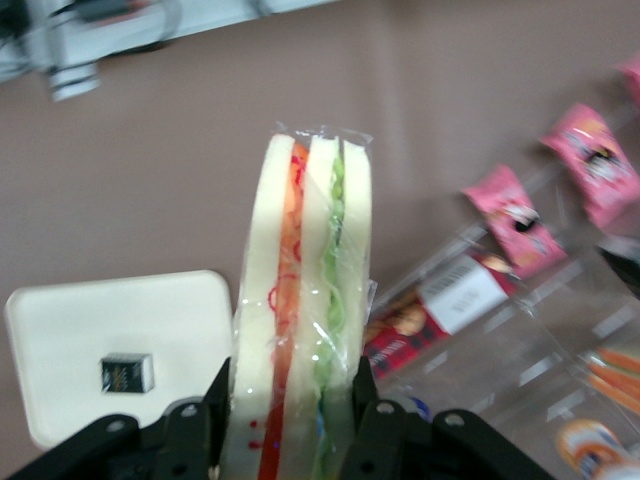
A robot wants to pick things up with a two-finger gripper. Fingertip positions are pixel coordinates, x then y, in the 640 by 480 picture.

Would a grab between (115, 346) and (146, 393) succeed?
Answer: Yes

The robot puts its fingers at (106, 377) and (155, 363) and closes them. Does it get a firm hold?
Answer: Yes

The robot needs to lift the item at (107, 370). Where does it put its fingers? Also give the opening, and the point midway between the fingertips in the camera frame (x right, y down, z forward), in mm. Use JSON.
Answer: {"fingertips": [[124, 395], [132, 345]], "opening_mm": 85, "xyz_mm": [-306, 204, 598]}

